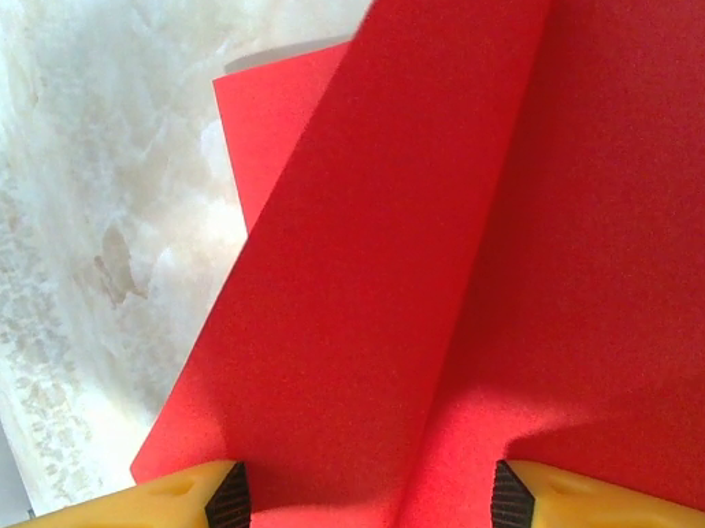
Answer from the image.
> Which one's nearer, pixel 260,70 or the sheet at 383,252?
The sheet at 383,252
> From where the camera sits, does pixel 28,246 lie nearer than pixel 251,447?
No
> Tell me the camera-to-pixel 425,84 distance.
73 millimetres
